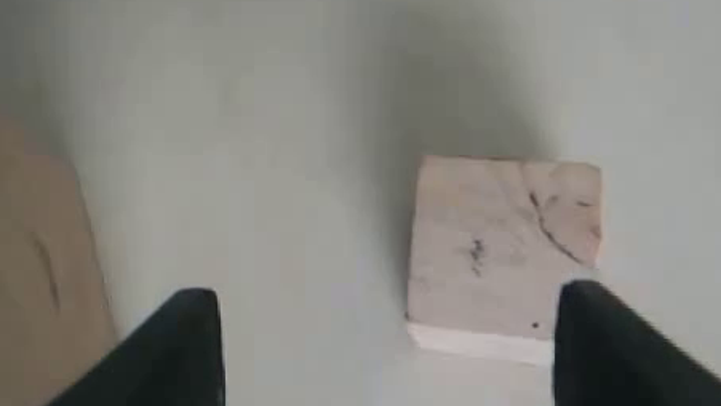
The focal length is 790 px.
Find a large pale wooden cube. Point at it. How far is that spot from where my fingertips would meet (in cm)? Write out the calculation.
Where the fingertips would meet: at (390, 347), depth ≈ 12.0 cm
Large pale wooden cube: at (507, 230), depth ≈ 17.4 cm
Forward = object depth - fingertip depth = 17.4 - 12.0 = 5.4 cm
Right of the fingertips ≈ 2.7 cm
Down from the fingertips ≈ -1.1 cm
Distance = sqrt(forward^2 + right^2 + down^2) = sqrt(5.4^2 + 2.7^2 + (-1.1)^2) = 6.1 cm
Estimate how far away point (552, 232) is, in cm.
17.3
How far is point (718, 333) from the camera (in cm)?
19.9
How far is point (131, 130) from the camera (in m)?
0.238
